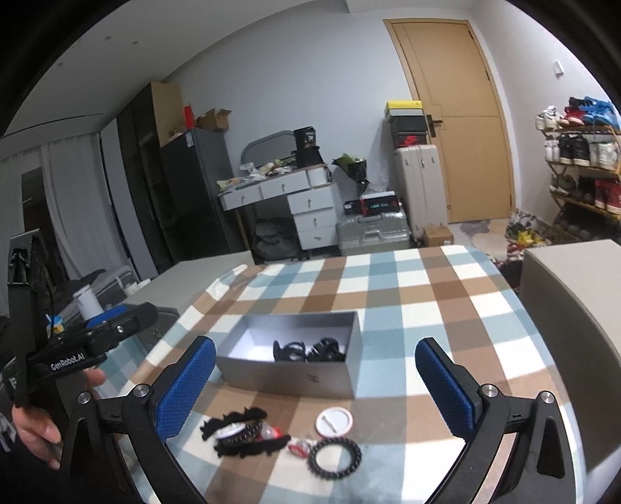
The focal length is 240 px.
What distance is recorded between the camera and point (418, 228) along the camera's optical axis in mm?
1594

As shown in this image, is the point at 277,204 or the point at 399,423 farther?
the point at 277,204

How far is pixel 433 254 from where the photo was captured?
53.9 centimetres

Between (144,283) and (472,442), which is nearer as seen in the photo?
(472,442)

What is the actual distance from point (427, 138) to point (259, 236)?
1.66m

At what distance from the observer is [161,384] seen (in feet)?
0.22

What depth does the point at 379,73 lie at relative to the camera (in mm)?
1538

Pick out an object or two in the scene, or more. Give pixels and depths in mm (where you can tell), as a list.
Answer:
- tabletop (427,295): 399 mm
- black beaded bracelet (335,458)
- grey box (295,378): 251 mm

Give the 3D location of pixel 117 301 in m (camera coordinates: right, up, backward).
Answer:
(-1.405, -0.225, -1.235)

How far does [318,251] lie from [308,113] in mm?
1281

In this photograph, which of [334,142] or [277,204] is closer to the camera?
[334,142]

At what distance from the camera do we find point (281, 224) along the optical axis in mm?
2138

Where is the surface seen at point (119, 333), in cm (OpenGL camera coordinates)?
(-13.3, -4.3, -11.6)

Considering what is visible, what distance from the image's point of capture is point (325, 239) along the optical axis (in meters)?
1.87

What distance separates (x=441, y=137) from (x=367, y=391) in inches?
86.90

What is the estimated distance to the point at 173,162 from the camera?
1803 mm

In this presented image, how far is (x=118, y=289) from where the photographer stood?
1269 mm

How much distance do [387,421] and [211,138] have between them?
2.46 m
